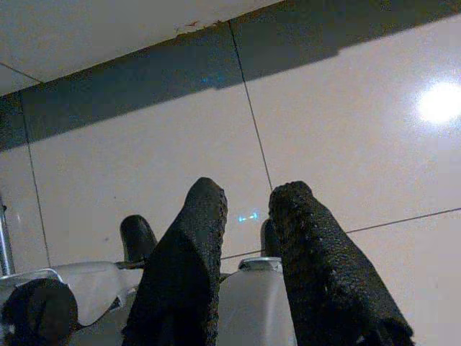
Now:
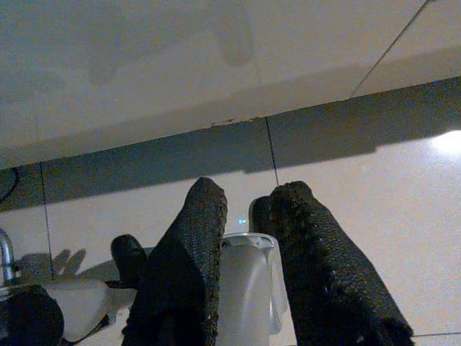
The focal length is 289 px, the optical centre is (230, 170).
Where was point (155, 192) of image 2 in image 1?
[134, 116]
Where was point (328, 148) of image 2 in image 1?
[293, 57]
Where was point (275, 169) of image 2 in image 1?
[245, 82]
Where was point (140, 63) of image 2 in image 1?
out of view
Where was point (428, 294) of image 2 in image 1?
[398, 184]
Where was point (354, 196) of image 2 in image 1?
[321, 99]
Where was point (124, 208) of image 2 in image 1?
[105, 135]
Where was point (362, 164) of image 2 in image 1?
[327, 68]
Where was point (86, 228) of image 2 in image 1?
[69, 158]
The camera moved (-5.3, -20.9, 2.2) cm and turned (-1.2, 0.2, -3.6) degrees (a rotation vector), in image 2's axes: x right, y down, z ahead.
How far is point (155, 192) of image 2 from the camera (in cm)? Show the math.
Match in image 1: (134, 116)
Lens distortion: small
Corrected for the turn = (134, 116) rotated by (1.2, -0.2, 3.6) degrees = (136, 104)
Shift in y = 104 - 192 = -88 px
Pixels from centre = 104 - 170 = -66 px
Depth = (focal length × move down - pixels from centre × move ahead) / shift = (289 × (-20.9) - (-66) × 2.2) / (-88) = (-6040.1 - (-145.2)) / (-88) = -5894.9 / (-88) = 67.0 cm
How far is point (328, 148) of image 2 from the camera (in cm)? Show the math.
Match in image 1: (293, 57)
Lens distortion: small
Corrected for the turn = (293, 57) rotated by (1.2, -0.2, 3.6) degrees = (300, 54)
Shift in y = 54 - 148 = -94 px
Pixels from centre = 54 - 170 = -116 px
Depth = (focal length × move down - pixels from centre × move ahead) / shift = (289 × (-20.9) - (-116) × 2.2) / (-94) = (-6040.1 - (-255.2)) / (-94) = -5784.9 / (-94) = 61.5 cm
